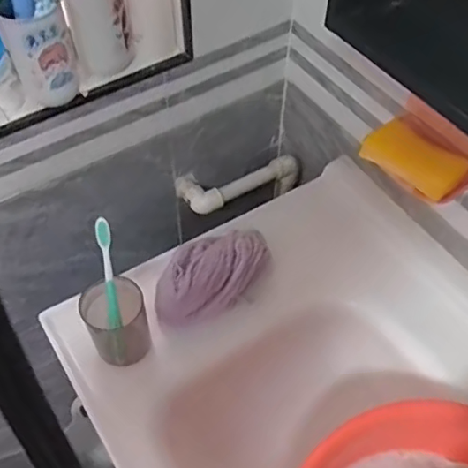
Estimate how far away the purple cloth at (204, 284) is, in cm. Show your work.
Edge pixels: (154, 297), (269, 255)
Physical size ≈ 16.1 cm
Apparent size = √((269 - 154)² + (297 - 255)²) = 122 px
Focal length ≈ 550 px
Distance from the camera = focal length × physical size / apparent size = 550 × 16.1 / 122 = 72.6 cm
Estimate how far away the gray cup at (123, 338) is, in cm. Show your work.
Edge pixels: (99, 282), (137, 362)
Physical size ≈ 11.0 cm
Apparent size = √((137 - 99)² + (362 - 282)²) = 89 px
Distance from the camera = focal length × physical size / apparent size = 550 × 11.0 / 89 = 68.0 cm
